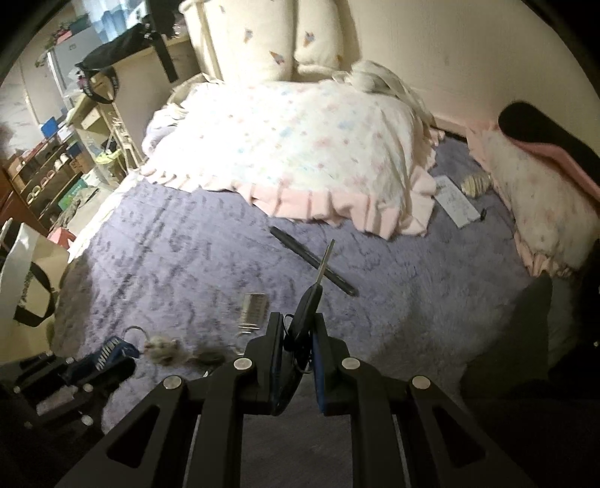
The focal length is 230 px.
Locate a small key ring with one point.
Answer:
(304, 366)

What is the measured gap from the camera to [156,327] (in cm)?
25.1

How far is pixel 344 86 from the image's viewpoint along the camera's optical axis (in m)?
0.358

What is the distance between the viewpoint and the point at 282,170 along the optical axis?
0.327 metres

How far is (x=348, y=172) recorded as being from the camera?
28.6cm

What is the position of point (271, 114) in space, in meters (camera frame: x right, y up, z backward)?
(-0.051, 0.299, -0.401)

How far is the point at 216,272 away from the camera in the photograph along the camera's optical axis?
0.288m

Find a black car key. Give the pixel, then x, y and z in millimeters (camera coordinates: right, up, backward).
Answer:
(309, 300), at (7, -22, -127)

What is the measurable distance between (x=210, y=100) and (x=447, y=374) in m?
0.705

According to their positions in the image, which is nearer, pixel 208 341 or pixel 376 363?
pixel 376 363

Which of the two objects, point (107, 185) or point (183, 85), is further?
point (107, 185)

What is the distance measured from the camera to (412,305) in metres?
0.224

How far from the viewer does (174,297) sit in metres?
0.275

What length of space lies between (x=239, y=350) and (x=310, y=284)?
0.107m

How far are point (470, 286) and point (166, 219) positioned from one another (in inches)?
19.22

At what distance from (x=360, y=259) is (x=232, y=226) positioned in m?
0.190

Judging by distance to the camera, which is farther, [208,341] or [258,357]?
[208,341]

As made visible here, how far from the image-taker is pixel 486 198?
0.966 feet

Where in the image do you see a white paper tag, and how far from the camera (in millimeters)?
(456, 201), 292 millimeters

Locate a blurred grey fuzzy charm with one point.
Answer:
(163, 347)

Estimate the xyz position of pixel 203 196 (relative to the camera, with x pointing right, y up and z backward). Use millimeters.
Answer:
(-174, 120, -395)
